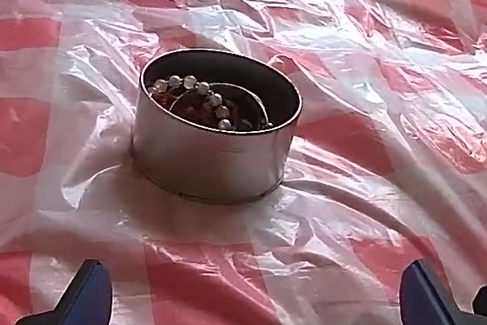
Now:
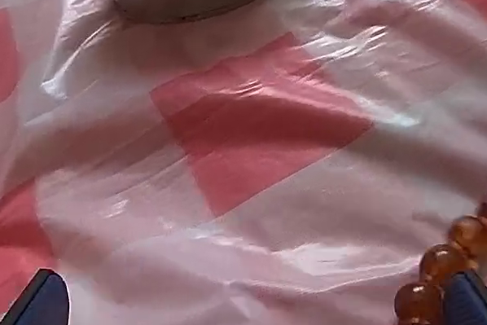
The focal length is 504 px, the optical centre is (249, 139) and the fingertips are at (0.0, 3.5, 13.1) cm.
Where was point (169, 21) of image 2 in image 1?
[168, 189]
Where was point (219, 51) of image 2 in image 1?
[197, 233]
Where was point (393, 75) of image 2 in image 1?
[305, 301]
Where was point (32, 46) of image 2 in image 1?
[59, 148]
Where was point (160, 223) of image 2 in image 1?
out of view
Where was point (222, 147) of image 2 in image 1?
[177, 300]
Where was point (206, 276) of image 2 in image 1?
out of view
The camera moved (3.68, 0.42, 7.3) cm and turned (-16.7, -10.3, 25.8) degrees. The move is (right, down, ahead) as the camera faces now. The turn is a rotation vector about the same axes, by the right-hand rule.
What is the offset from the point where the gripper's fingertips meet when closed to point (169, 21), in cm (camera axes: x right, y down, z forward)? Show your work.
Match in image 1: (168, 189)
Lens distortion: small
With the camera's turn undone = (168, 189) rotated by (16.7, 10.3, -25.8) degrees = (254, 56)
Disparity in x = 254 - 169 = 85 px
Pixels from centre = 254 - 249 = 5 px
Depth = (focal length × move right - pixels from centre × move ahead) / disparity = (504 × 3.68 - 5 × 7.3) / 85 = (1854.72 - 36.5) / 85 = 1818.22 / 85 = 21.4 cm
Right of the camera ≈ -3.5 cm
Down from the camera ≈ -5.1 cm
Offset = (right, down, depth) - fingertips = (-3.5, -5.1, 21.4) - (0.0, 3.5, 13.1) = (-3.5, -8.6, 8.3) cm
Between the fingers? no
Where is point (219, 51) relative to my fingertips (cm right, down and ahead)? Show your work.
Match in image 1: (197, 233)
Lens distortion: small
With the camera's turn undone = (197, 233) rotated by (16.7, 10.3, -25.8) degrees = (299, 82)
Disparity in x = 299 - 219 = 80 px
Pixels from centre = 299 - 249 = 50 px
Depth = (focal length × move right - pixels from centre × move ahead) / disparity = (504 × 3.68 - 50 × 7.3) / 80 = (1854.72 - 365) / 80 = 1489.72 / 80 = 18.6 cm
Right of the camera = (x - centre x) × depth / focal length = (219 - 249) × 18.6 / 504 = -1.1 cm
Down from the camera = (y - centre y) × depth / focal length = (51 - 139) × 18.6 / 504 = -3.2 cm
Offset = (right, down, depth) - fingertips = (-1.1, -3.2, 18.6) - (0.0, 3.5, 13.1) = (-1.1, -6.7, 5.5) cm
Between the fingers? no
